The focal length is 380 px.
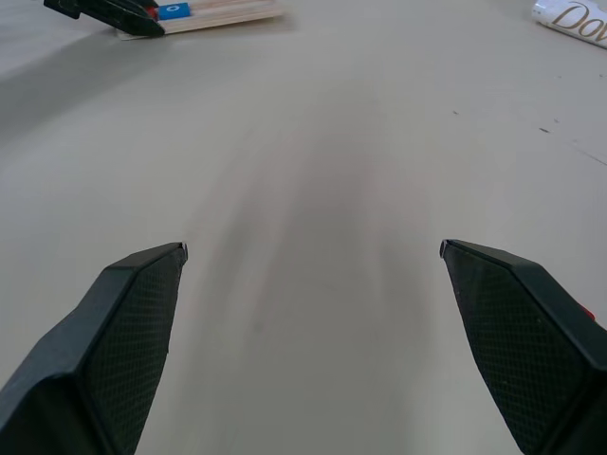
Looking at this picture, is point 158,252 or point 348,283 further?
point 348,283

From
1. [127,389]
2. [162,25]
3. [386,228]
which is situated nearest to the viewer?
[127,389]

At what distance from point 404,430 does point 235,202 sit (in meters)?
0.138

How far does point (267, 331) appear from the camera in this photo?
15.9 centimetres

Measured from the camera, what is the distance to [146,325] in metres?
0.074

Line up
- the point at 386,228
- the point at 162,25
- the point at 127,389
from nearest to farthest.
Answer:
the point at 127,389, the point at 386,228, the point at 162,25

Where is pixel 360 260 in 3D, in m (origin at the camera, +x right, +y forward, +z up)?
(0.030, 0.183, -0.016)

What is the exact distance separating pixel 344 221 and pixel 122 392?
0.493 ft

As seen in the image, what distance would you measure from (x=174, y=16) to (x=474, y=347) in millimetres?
396

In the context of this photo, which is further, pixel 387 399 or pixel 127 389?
pixel 387 399

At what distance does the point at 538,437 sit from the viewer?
6.4 centimetres

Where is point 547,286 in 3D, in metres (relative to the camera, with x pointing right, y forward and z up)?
(0.046, 0.068, -0.011)

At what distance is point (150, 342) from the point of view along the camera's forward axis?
0.249 ft

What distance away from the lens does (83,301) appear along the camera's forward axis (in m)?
0.065

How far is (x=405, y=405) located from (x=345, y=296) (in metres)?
0.051

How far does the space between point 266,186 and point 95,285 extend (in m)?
0.156

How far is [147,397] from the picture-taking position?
74 mm

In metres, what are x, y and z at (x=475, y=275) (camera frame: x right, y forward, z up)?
(0.041, 0.086, -0.011)

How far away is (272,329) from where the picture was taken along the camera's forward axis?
160 mm

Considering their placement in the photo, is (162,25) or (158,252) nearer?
(158,252)

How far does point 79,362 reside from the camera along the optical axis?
55 millimetres

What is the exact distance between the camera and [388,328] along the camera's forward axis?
6.14 inches

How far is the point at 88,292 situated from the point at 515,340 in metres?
0.079
